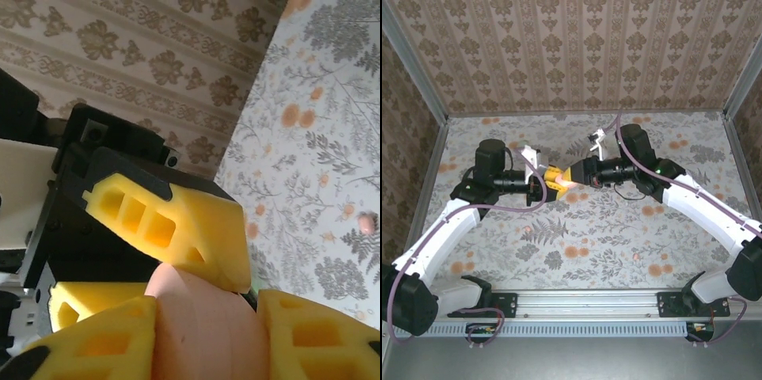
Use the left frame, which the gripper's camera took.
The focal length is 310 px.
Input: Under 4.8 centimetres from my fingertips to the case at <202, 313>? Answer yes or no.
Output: yes
